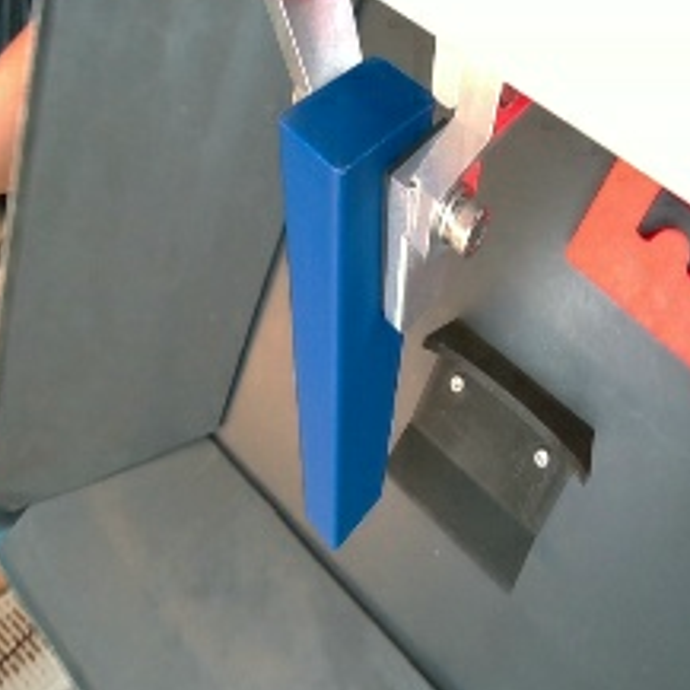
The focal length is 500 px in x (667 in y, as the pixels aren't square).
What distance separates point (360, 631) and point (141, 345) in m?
0.289

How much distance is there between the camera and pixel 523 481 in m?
0.379

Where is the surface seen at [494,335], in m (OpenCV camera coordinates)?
(0.116, -0.005, 0.383)

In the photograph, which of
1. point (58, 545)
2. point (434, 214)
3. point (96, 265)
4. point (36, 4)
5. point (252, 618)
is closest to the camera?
point (434, 214)

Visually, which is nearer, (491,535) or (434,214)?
(434,214)

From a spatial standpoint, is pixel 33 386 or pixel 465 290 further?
pixel 33 386

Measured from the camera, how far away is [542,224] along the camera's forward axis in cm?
35.7

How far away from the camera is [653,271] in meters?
0.285

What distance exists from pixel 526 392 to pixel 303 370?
0.790 ft

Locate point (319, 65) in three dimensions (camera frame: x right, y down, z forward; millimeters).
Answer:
(-6, -52, 125)

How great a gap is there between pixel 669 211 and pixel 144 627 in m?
0.502

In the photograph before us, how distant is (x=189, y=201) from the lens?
43.0 cm

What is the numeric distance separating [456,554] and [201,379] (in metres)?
0.274

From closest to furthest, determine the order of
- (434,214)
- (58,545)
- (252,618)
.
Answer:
(434,214), (252,618), (58,545)

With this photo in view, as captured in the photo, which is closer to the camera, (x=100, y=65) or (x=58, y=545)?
(x=100, y=65)

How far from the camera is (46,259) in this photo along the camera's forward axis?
0.426 meters

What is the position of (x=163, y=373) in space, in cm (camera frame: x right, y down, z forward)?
(-17.8, 2.1, 48.9)

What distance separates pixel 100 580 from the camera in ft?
1.589

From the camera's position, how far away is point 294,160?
0.111 metres

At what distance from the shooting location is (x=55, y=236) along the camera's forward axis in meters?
0.421

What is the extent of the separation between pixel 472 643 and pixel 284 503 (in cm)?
20.3

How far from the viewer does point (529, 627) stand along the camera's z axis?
1.304 ft

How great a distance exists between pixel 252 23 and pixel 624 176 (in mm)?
279
